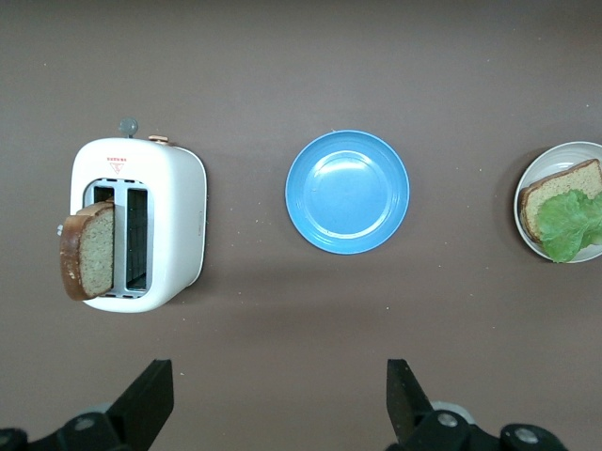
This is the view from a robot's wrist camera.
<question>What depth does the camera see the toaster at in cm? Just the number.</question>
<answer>44.3</answer>
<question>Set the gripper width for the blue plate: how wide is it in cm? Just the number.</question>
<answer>19.7</answer>
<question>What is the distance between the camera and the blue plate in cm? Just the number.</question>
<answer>59.8</answer>
